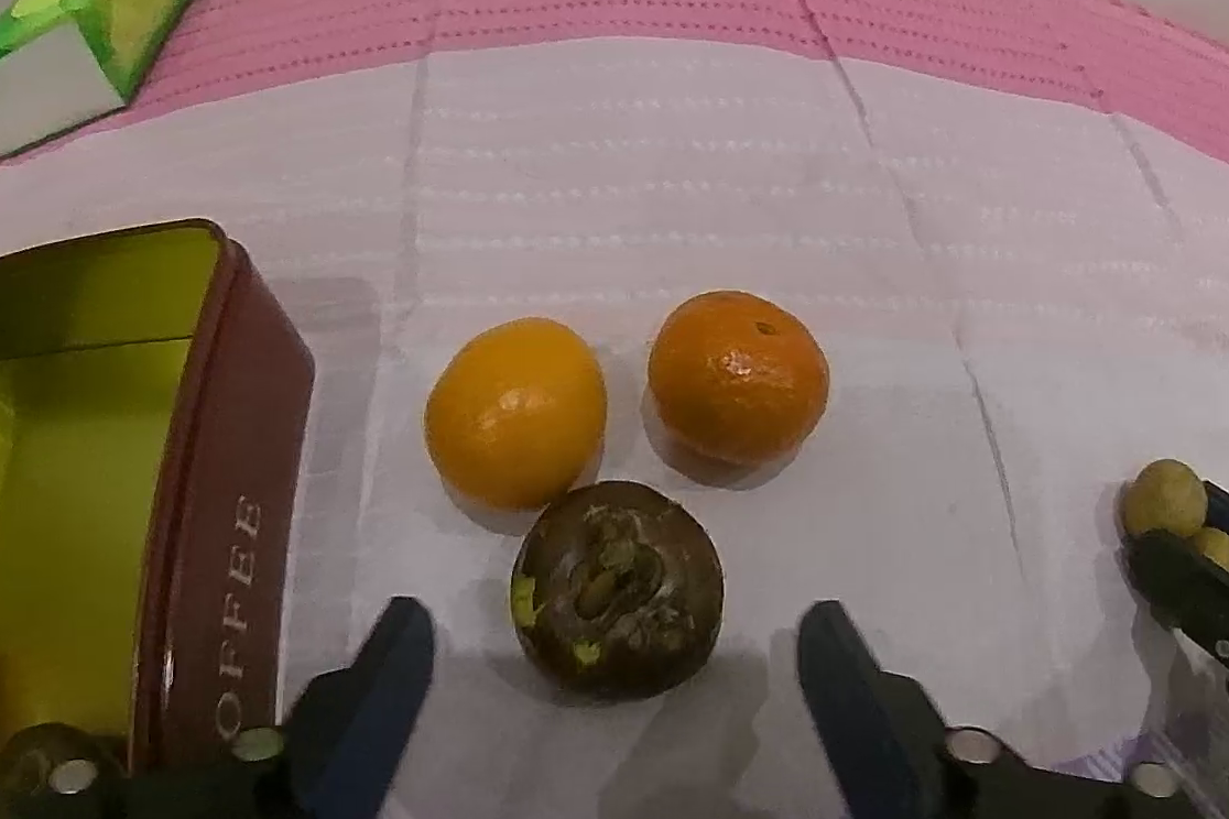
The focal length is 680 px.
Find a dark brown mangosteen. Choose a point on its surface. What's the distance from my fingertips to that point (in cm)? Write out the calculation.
Where the fingertips would meet: at (611, 606), depth ≈ 13.1 cm
Dark brown mangosteen: at (619, 590), depth ≈ 11.7 cm
Forward = object depth - fingertip depth = 11.7 - 13.1 = -1.4 cm
Right of the fingertips ≈ 0.1 cm
Down from the fingertips ≈ -0.7 cm
Straight-line distance = √(forward² + right² + down²) = √((-1.4)² + 0.1² + (-0.7)²) = 1.6 cm
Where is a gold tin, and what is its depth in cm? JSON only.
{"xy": [215, 392], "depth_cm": 11.3}
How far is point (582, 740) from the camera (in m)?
0.126
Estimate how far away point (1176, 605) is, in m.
0.122
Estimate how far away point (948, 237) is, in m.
0.186
